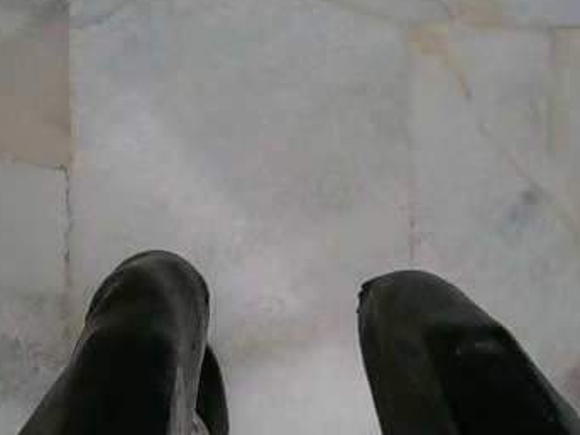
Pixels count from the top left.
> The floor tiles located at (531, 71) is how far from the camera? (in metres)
roughly 0.657 m
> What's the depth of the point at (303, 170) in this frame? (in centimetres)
roughly 63.2 cm
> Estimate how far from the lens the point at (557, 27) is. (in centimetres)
roughly 66.4 cm
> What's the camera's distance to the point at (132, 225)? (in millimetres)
roughly 605 mm
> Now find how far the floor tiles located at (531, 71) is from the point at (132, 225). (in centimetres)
roughly 40.4 cm
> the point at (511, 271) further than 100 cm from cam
no
